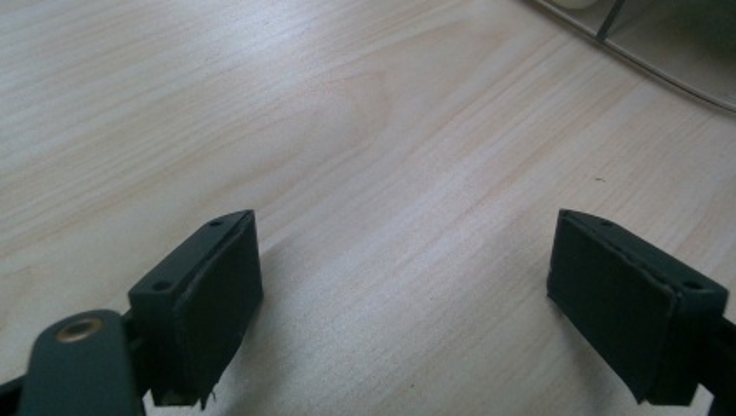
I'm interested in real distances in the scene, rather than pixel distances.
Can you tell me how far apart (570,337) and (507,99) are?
0.084 m

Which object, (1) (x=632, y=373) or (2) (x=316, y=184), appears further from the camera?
(2) (x=316, y=184)

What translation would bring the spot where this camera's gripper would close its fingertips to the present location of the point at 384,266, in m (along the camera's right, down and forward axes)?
(-0.005, 0.009, -0.006)

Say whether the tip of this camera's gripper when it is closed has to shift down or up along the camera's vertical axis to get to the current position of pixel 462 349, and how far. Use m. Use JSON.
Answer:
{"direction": "down", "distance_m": 0.029}

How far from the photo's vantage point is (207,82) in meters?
0.142

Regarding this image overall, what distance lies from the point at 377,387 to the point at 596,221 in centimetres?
6.4

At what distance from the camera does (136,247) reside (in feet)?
0.359

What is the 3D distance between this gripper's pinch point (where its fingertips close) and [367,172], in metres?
0.023

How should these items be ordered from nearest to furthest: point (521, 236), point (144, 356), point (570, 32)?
point (144, 356), point (521, 236), point (570, 32)

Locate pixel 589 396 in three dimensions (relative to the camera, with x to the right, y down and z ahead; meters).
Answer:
(0.054, 0.046, 0.091)

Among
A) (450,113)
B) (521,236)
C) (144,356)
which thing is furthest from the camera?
(450,113)

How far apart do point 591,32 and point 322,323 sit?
153mm

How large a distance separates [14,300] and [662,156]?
0.201 metres

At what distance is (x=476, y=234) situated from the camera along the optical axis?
0.367 ft

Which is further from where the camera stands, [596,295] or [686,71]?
[686,71]

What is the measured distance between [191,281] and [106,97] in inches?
4.39

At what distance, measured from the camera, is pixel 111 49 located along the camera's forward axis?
150mm

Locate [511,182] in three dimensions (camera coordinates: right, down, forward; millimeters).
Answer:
(46, -8, 121)

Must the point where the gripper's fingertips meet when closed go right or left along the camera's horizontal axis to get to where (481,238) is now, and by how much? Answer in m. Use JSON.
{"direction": "right", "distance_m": 0.024}

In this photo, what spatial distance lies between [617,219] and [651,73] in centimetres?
7.0

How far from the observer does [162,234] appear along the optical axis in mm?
111

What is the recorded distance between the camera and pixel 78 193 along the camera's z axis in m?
0.118

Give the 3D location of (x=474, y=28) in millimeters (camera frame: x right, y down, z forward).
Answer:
(45, -75, 157)

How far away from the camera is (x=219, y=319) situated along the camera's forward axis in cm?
7.1

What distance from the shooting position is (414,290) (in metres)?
0.104

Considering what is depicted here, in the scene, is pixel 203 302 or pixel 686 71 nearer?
pixel 203 302

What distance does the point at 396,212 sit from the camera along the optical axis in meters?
0.115
